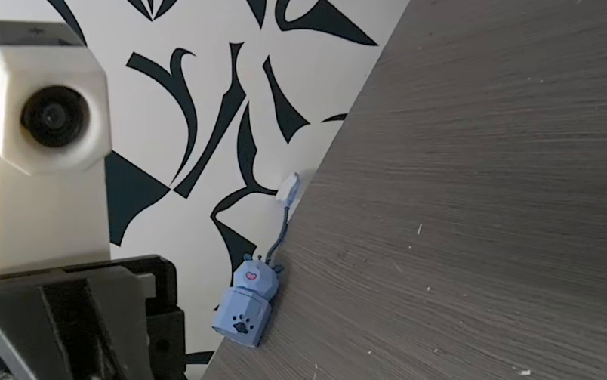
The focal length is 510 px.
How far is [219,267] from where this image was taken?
2.547 ft

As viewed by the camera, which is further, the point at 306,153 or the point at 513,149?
the point at 306,153

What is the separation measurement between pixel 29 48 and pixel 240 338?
51.8 cm

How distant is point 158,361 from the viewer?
19.6 centimetres

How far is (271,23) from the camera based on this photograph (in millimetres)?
788

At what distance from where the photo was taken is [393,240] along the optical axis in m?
0.549

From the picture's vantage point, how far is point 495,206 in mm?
480

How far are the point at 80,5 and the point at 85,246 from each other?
0.580 metres

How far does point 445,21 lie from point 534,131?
9.90 inches

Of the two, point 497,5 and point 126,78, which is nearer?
point 497,5

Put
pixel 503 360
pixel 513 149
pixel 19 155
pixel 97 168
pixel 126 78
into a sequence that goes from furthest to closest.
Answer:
pixel 126 78
pixel 513 149
pixel 503 360
pixel 97 168
pixel 19 155

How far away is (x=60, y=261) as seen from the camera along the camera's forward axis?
172 mm

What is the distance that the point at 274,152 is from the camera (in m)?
0.805

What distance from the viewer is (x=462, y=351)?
0.417 meters

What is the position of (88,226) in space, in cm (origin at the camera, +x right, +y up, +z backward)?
(-7.8, -1.1, -17.3)

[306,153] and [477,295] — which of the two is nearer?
[477,295]

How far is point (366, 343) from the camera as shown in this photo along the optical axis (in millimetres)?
494

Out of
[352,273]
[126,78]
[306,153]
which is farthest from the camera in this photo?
[306,153]

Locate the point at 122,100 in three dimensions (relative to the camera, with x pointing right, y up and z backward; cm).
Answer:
(-25.1, 11.6, -69.1)

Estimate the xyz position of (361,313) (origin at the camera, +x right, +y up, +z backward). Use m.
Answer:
(0.053, -0.117, -0.522)

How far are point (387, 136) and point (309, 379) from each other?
0.287 meters

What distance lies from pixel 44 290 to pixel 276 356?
0.461 meters

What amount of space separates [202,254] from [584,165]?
0.482m
